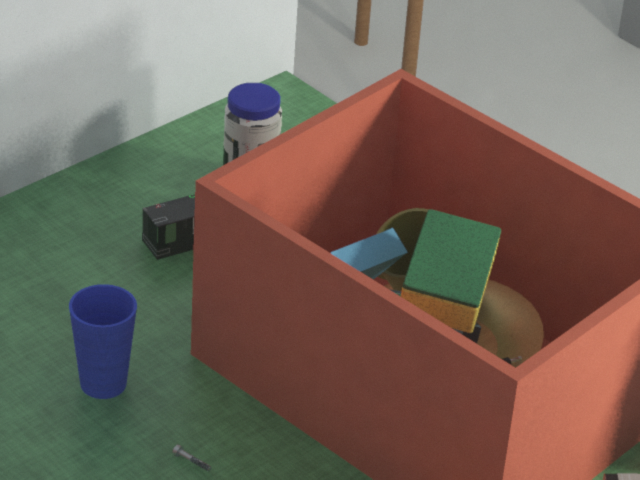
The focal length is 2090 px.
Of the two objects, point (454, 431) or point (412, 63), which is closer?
point (454, 431)

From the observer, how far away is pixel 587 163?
386.2 centimetres

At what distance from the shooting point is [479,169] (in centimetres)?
216.3

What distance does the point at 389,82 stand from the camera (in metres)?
2.179

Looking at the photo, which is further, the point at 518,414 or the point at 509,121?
the point at 509,121

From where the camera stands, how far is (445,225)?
79.34 inches

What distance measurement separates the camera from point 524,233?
215.6cm

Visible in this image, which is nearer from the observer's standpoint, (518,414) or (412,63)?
(518,414)

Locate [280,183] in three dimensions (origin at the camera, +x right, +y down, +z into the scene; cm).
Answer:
(-4.0, -5.7, 210.8)

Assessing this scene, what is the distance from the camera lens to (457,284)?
6.423 feet

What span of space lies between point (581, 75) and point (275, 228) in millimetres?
2227

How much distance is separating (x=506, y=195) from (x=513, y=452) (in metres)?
0.364

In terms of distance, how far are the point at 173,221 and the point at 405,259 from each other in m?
0.264

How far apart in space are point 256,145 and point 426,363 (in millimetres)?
508

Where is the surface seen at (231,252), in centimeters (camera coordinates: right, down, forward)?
(-8.6, 1.2, 202.8)

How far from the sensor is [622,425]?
2.036 metres

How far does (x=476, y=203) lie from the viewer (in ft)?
7.178
